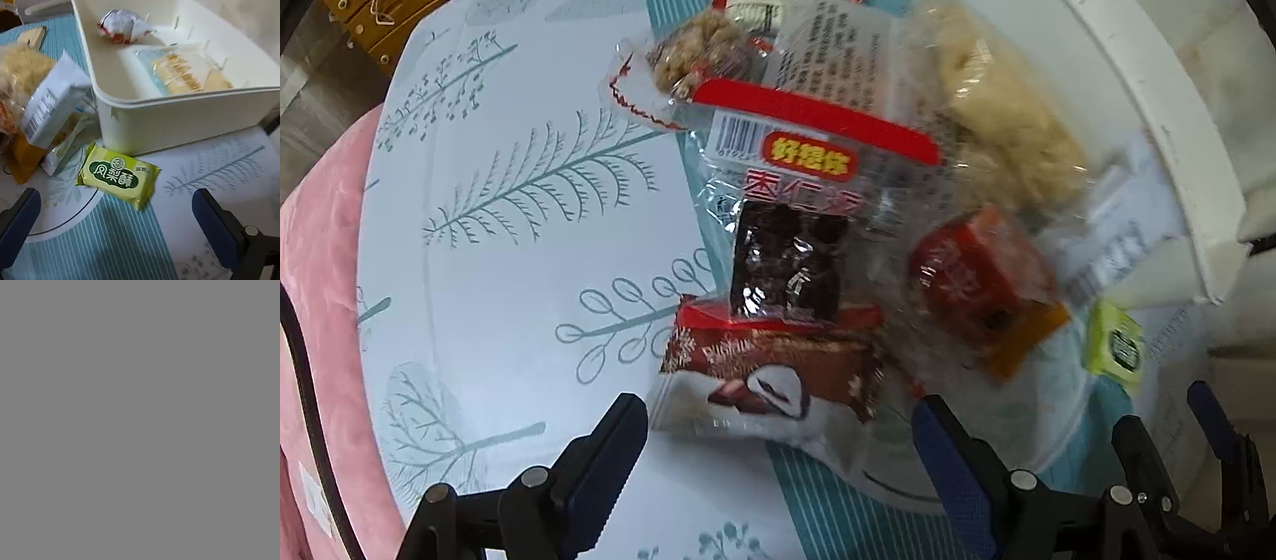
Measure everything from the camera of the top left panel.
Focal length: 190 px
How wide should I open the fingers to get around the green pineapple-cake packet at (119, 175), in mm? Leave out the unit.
39
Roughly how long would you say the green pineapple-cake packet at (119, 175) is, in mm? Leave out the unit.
71
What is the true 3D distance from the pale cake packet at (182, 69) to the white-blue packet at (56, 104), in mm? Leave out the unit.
178
